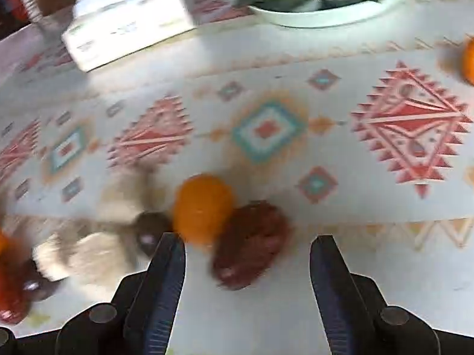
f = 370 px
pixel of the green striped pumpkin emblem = Not visible.
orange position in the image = <203, 208>
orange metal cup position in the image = Orange metal cup not found.
